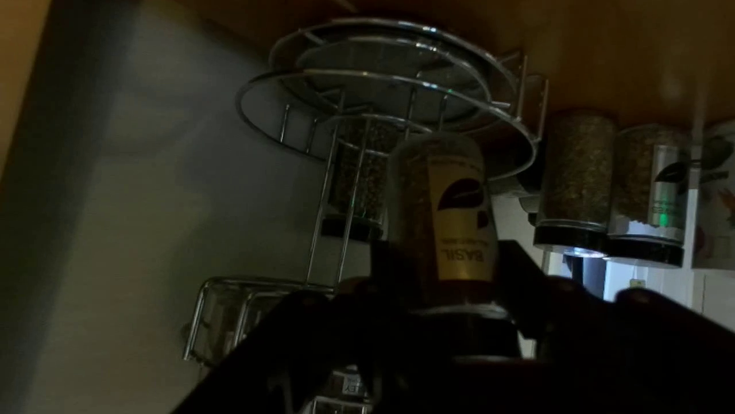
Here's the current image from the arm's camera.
The 3D distance between the rack stand jars at x=577, y=173 and the spot at x=353, y=150 comes to 14.6 cm.
Looking at the rack stand jars at x=577, y=173 and the spot at x=557, y=54, the camera sits closer to the spot at x=557, y=54.
The depth gap between the spot at x=269, y=20 and the farther spot at x=353, y=150 is 6.7 cm.
Depth-wise, the spot at x=163, y=69 exceeds the spot at x=23, y=145 by 4.4 cm.
